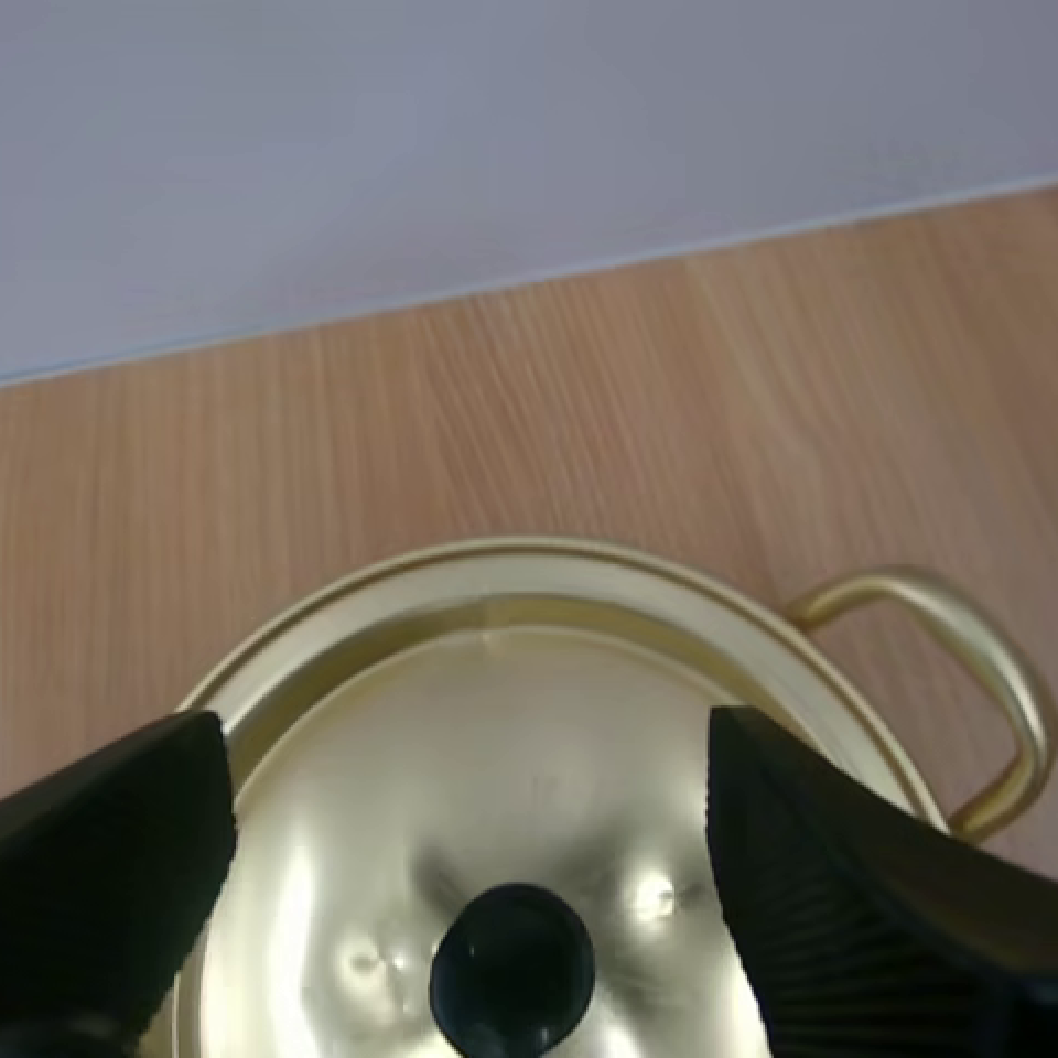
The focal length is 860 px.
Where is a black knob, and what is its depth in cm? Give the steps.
Pixel: (512, 966)
Endpoints: (430, 970), (594, 970)
Size in pixels = 594 - 430 = 164 px
Real size: about 2.6 cm
Distance from the camera = focal length * real size / size in pixels = 860 * 2.6 / 164 = 13.6 cm
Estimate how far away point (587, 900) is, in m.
0.167
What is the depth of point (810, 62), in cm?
23.2
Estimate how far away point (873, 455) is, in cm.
26.5
